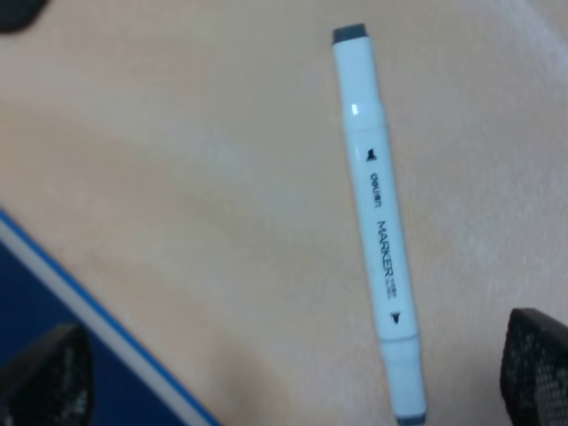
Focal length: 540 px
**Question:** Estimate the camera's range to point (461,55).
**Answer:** 198 millimetres

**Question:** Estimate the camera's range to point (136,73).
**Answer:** 197 millimetres

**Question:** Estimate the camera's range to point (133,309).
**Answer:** 212 millimetres

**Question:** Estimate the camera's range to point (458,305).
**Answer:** 214 millimetres

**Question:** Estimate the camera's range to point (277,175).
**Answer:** 205 millimetres

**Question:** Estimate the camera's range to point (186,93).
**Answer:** 199 millimetres

